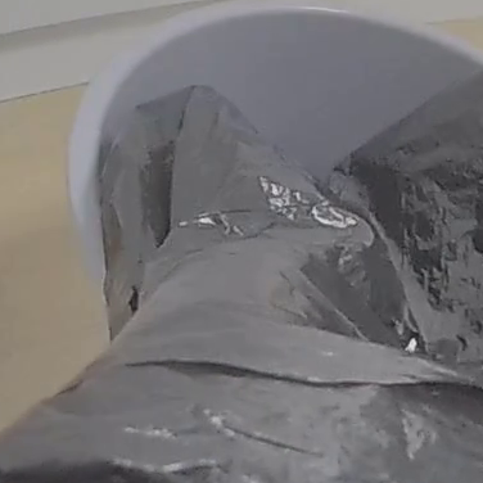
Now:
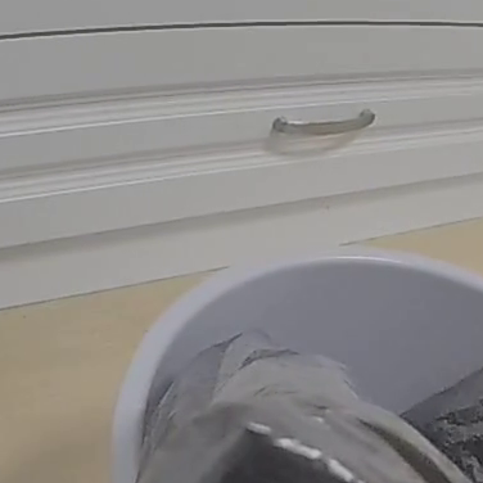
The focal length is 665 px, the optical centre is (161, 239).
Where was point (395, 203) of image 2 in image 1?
[355, 0]
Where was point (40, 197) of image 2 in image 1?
out of view
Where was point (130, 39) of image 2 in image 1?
out of view
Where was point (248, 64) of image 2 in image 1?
out of view
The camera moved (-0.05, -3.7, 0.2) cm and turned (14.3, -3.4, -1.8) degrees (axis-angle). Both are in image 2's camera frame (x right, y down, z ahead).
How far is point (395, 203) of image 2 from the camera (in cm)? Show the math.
Same point in image 1: (355, 0)
Lens distortion: too large to triangulate
Depth: about 71.5 cm
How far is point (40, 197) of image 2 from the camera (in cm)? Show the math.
Same point in image 1: out of view, so can't triangulate
Depth: about 53.5 cm
